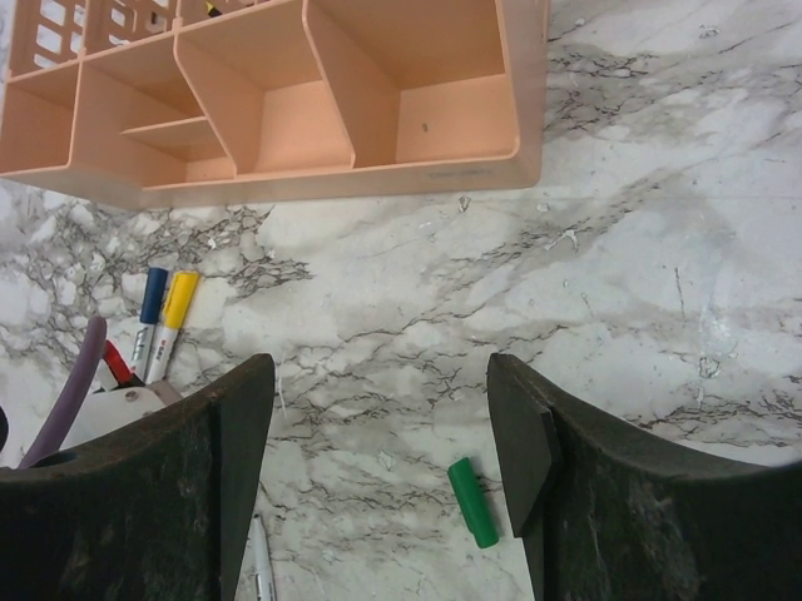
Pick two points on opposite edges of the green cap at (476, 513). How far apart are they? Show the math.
Real size ≈ 4.1 cm
Endpoints: (457, 462), (488, 546)
Size in pixels = √((488 − 457)² + (546 − 462)²) = 90 px
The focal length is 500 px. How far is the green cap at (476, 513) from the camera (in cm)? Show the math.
Depth = focal length × real size / size in pixels = 500 × 4.1 / 90 = 22.8 cm
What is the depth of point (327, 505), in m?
0.28
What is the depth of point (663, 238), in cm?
21.7
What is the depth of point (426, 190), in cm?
26.6
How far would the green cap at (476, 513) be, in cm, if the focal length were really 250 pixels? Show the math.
Depth = focal length × real size / size in pixels = 250 × 4.1 / 90 = 11.4 cm
